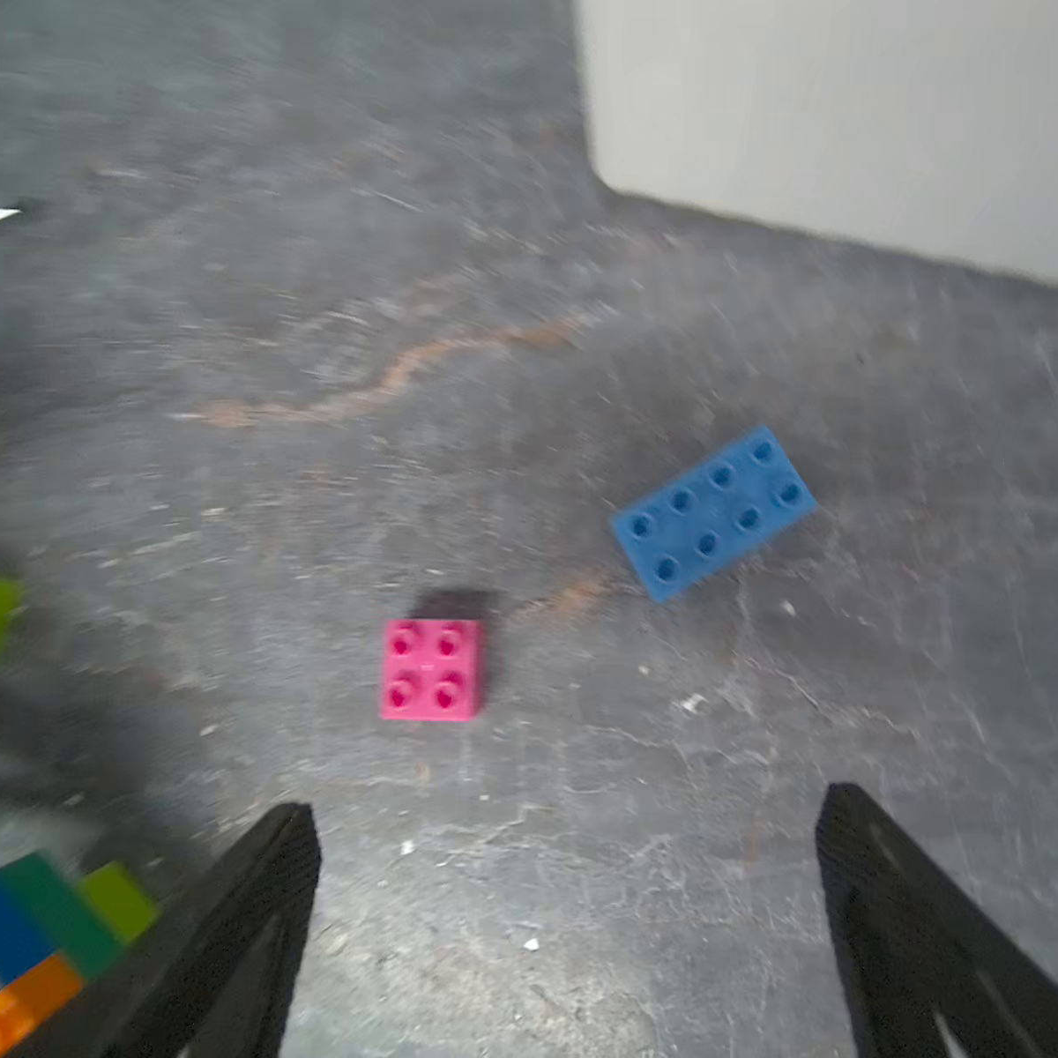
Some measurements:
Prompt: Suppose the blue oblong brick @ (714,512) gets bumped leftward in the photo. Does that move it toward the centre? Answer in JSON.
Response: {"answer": "yes"}

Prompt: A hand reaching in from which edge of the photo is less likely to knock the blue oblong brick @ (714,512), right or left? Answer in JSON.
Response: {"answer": "left"}

